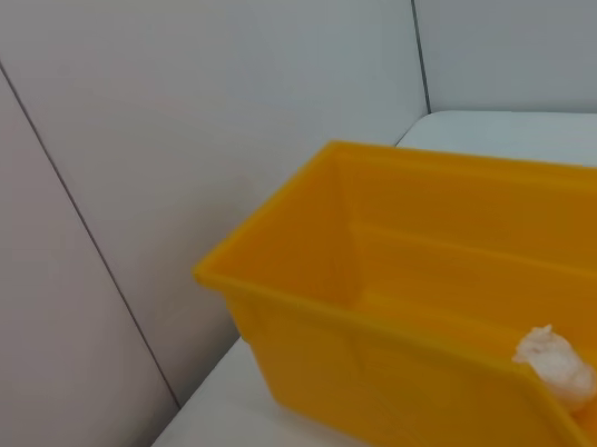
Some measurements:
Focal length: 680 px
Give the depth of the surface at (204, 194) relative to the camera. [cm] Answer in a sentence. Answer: The camera sees the surface at (204, 194) at a depth of 46.3 cm.
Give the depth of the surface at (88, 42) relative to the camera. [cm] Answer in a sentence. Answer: The camera sees the surface at (88, 42) at a depth of 37.3 cm.
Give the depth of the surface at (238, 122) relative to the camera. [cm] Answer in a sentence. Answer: The camera sees the surface at (238, 122) at a depth of 47.8 cm.
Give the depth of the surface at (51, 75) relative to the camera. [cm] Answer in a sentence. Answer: The camera sees the surface at (51, 75) at a depth of 35.9 cm.
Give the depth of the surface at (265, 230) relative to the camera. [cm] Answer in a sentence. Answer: The camera sees the surface at (265, 230) at a depth of 38.8 cm.
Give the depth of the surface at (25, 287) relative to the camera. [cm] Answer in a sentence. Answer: The camera sees the surface at (25, 287) at a depth of 36.7 cm.
